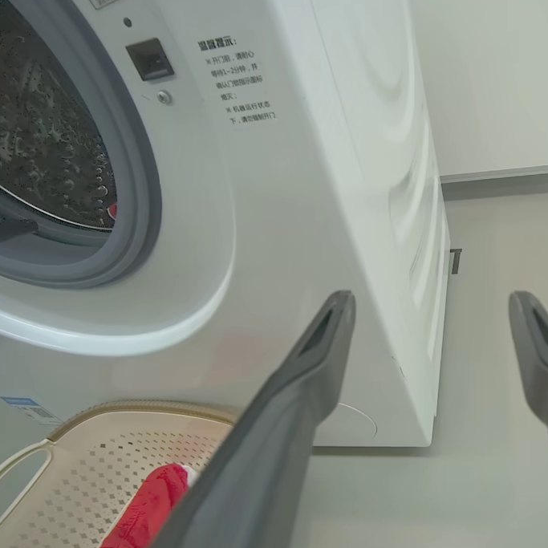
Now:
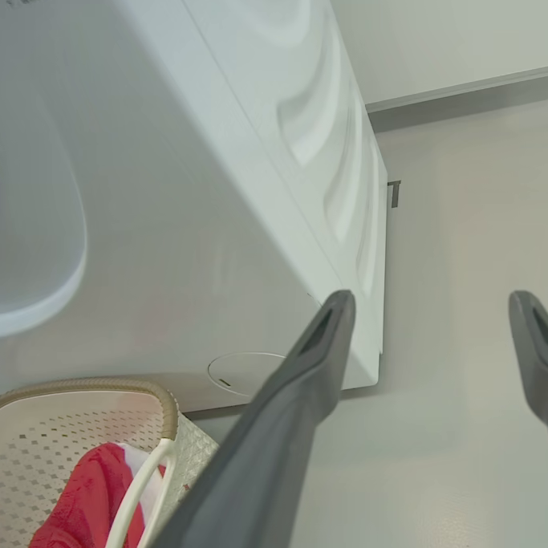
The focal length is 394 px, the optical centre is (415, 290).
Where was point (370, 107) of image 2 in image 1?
[442, 179]
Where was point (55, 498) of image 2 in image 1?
[119, 509]
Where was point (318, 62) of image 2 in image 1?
[414, 148]
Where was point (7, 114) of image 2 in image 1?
[190, 188]
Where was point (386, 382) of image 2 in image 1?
[438, 445]
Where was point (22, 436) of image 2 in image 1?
[102, 445]
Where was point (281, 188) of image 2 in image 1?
[385, 264]
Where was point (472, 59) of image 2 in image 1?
[542, 148]
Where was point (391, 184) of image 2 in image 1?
[453, 251]
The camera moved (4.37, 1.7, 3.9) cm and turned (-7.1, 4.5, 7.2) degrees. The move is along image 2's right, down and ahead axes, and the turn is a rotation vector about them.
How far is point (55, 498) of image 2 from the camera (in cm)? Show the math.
Same point in image 1: (119, 509)
Lens distortion: too large to triangulate
Depth ~ 43.4 cm
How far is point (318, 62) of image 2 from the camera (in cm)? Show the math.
Same point in image 1: (414, 148)
Lens distortion: small
Corrected for the turn = (414, 148) rotated by (7.1, -4.5, -7.2) degrees = (360, 92)
Parallax in x = 360 - 318 = 42 px
Pixels from centre = 360 - 415 = -55 px
Depth = (focal length * move right - pixels from centre * move ahead) / parallax = (394 * 4.37 - (-55) * 3.9) / 42 = (1721.78 - (-214.5)) / 42 = 1936.28 / 42 = 46.1 cm
